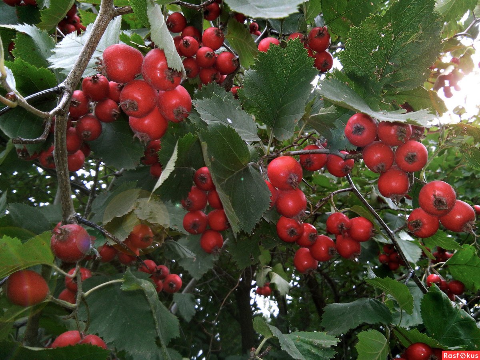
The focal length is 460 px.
The ripe red fruit near (x=26, y=288) sits 8.4 inches from the camera.
In reality, the ripe red fruit near (x=26, y=288) is 0.7 inches wide.
The distance between the lens and the cluster of red berries near (x=199, y=215) is 11.0 inches.
In the real scene, the cluster of red berries near (x=199, y=215) and the ripe red fruit near (x=26, y=288) are separated by 4.0 inches, point to point.
The length of the cluster of red berries near (x=199, y=215) is about 2.0 inches.
